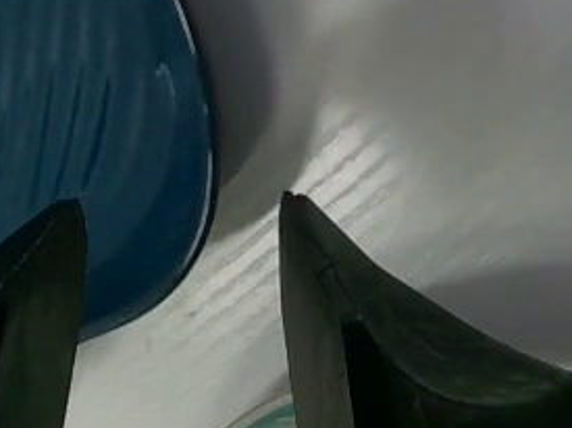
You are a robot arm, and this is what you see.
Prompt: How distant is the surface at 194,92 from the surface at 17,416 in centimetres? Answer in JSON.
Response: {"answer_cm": 10.8}

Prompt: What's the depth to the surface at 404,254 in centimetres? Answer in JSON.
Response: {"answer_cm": 19.5}

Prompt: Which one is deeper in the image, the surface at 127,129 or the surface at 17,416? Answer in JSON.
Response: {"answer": "surface at 127,129"}

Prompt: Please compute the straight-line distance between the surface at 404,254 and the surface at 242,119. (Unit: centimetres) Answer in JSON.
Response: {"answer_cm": 5.0}

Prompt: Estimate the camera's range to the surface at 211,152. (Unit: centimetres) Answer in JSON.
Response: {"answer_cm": 19.2}

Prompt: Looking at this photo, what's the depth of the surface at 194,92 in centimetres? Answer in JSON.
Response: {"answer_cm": 18.9}

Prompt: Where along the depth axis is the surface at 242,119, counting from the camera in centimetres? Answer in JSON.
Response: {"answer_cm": 20.1}

